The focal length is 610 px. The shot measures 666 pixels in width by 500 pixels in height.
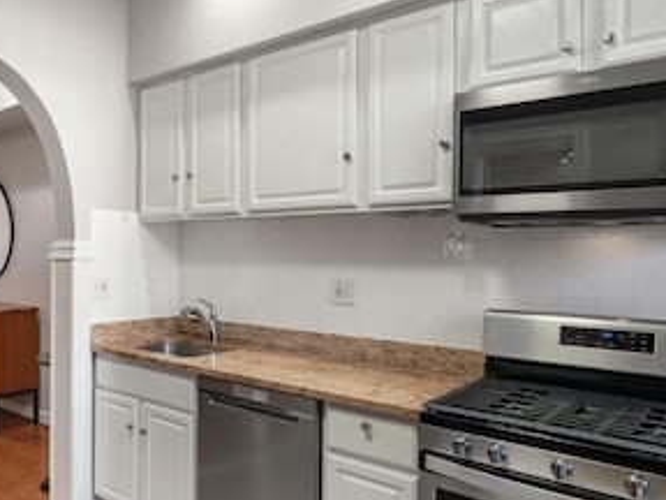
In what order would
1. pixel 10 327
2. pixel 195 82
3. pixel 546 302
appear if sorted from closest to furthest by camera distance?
pixel 546 302
pixel 195 82
pixel 10 327

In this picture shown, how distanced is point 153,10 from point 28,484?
278 cm

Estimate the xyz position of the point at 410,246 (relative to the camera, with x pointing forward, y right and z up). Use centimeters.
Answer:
(272, 29, 1)

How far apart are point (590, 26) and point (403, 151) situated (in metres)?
0.66

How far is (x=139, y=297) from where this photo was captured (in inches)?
125

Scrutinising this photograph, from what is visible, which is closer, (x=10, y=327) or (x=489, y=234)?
(x=489, y=234)

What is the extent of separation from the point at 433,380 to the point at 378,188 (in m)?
0.77

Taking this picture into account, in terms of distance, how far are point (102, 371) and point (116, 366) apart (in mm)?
122

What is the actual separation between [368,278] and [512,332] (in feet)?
2.22

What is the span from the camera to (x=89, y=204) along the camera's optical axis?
115 inches

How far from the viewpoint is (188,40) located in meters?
2.90

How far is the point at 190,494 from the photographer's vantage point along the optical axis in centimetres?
254

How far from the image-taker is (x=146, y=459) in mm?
2685

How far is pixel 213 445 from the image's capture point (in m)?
2.45

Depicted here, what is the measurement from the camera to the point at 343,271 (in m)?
2.88

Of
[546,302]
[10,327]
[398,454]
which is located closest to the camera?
[398,454]

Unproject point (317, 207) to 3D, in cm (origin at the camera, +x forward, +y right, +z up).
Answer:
(257, -9, 18)

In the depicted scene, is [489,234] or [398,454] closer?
[398,454]

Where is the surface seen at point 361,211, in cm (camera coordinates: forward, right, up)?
(250, 8, 15)

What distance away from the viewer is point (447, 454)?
1.90m

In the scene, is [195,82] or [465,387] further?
[195,82]

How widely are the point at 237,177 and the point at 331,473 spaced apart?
1.36 m

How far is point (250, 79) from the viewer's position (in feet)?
9.14
